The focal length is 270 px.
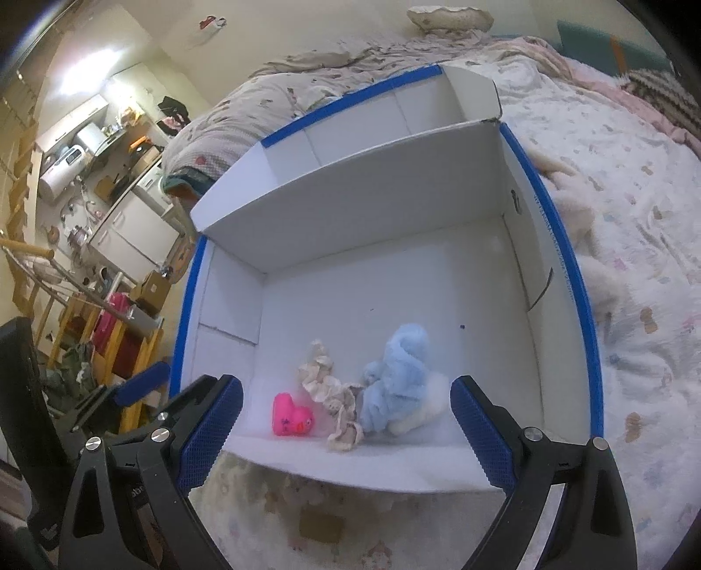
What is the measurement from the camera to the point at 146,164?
6.564 ft

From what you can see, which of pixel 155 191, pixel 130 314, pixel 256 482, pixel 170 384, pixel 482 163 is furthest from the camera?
pixel 155 191

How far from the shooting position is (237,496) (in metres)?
0.247

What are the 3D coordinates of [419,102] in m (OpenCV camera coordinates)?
(0.107, -0.305, 0.315)

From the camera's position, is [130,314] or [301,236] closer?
[301,236]

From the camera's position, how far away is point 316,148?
15.83 inches

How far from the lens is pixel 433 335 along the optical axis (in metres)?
0.242

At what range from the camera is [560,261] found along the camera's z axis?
11.3 centimetres

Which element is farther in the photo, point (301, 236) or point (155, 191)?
point (155, 191)

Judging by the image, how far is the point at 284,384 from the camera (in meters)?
0.303

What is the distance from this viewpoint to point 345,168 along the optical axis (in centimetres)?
21.0

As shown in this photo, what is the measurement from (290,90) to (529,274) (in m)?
1.128

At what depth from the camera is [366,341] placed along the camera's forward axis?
10.77 inches

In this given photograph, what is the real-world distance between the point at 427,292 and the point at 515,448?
20.9 centimetres

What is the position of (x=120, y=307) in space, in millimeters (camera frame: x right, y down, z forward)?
(-1679, 25, 1455)

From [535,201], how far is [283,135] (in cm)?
42.9

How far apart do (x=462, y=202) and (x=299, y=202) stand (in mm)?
161

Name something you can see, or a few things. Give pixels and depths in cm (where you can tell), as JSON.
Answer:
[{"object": "box", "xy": [373, 211], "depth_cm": 26.0}, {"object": "duck", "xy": [292, 415], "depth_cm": 24.8}, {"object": "floral quilt", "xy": [635, 263]}]
